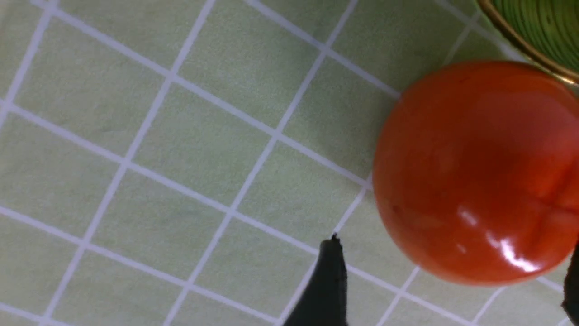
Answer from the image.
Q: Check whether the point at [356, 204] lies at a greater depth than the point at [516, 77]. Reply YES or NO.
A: YES.
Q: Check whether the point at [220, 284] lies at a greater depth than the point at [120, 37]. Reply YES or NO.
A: YES.
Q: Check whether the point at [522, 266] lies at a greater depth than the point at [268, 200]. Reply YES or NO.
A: NO.
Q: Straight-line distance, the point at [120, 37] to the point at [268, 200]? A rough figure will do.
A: It's about 9 centimeters.
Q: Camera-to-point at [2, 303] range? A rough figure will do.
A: Estimated at 18 centimeters.
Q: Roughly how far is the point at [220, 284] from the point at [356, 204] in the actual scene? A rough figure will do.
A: ~7 centimeters
